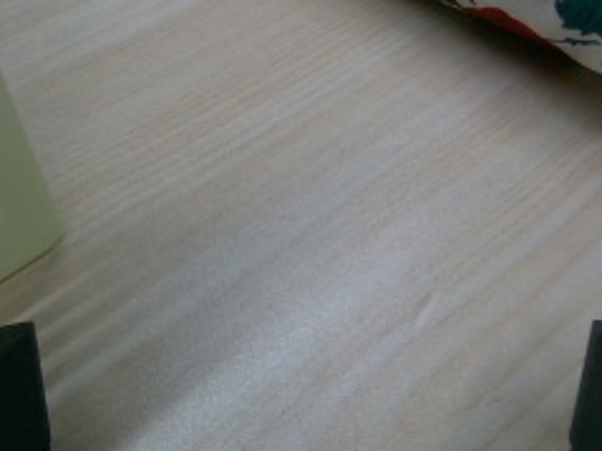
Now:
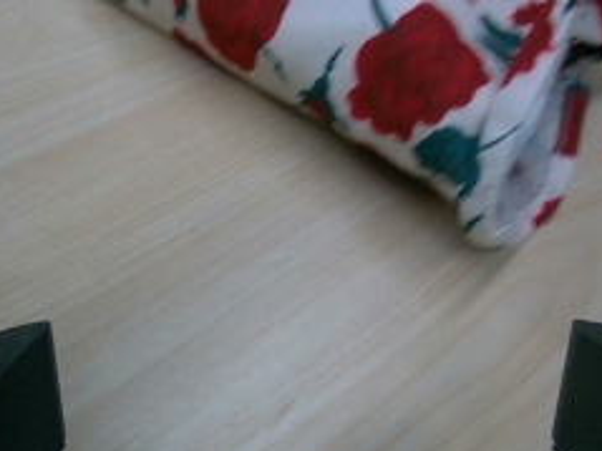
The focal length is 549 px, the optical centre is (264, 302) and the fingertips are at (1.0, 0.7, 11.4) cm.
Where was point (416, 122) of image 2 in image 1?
out of view
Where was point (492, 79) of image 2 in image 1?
out of view
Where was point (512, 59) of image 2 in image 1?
out of view
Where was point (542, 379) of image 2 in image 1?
out of view
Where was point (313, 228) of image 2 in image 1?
[430, 111]
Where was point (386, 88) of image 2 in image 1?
out of view
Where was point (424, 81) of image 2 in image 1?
out of view
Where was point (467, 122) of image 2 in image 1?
out of view
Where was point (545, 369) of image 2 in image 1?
out of view
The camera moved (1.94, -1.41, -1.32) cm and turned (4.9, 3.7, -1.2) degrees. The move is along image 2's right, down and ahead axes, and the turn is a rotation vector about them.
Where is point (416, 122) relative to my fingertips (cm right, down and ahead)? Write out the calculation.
In image 1: out of view, so can't triangulate
Estimated depth ≈ 14.0 cm
Right of the camera = (x - centre x) * depth / focal length = (416 - 264) * 14.0 / 549 = 3.9 cm
Down from the camera = (y - centre y) * depth / focal length = (122 - 302) * 14.0 / 549 = -4.6 cm
Offset = (right, down, depth) - fingertips = (3.9, -4.6, 14.0) - (1.0, 0.7, 11.4) = (2.9, -5.3, 2.6) cm
Between the fingers? no
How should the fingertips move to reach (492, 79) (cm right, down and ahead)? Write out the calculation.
In image 1: out of view, so can't triangulate
Estimated depth ≈ 13.4 cm
Right of the camera = (x - centre x) * depth / focal length = (492 - 264) * 13.4 / 549 = 5.6 cm
Down from the camera = (y - centre y) * depth / focal length = (79 - 302) * 13.4 / 549 = -5.4 cm
Offset = (right, down, depth) - fingertips = (5.6, -5.4, 13.4) - (1.0, 0.7, 11.4) = (4.6, -6.1, 2.0) cm
Between the fingers? no
